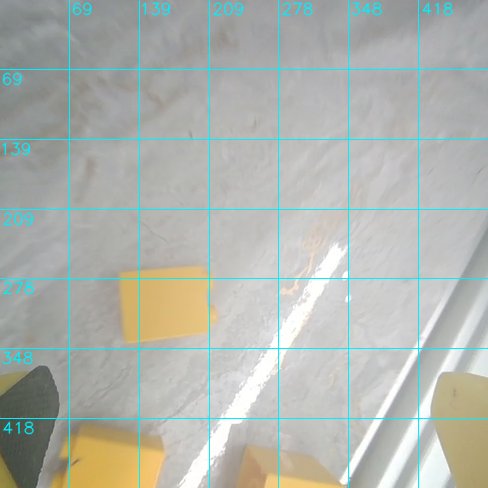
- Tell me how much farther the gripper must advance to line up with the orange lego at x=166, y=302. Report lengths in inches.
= 3.2
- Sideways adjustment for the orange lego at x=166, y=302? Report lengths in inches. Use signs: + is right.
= -1.3
